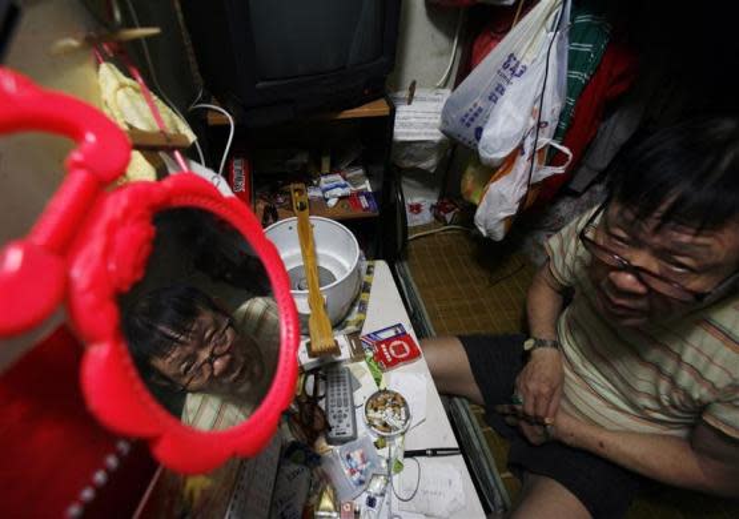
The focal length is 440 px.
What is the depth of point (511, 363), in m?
0.700
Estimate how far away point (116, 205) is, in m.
0.207
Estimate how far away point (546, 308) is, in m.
0.690
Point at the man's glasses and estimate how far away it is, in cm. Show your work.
Location: (637, 270)
Edges: (581, 230), (699, 301)
Apparent span = sqrt((699 - 581)^2 + (301 - 230)^2) = 138 px
Physical span: about 14.5 cm
Distance = focal length * physical span / apparent span = 440 * 14.5 / 138 = 46.2 cm
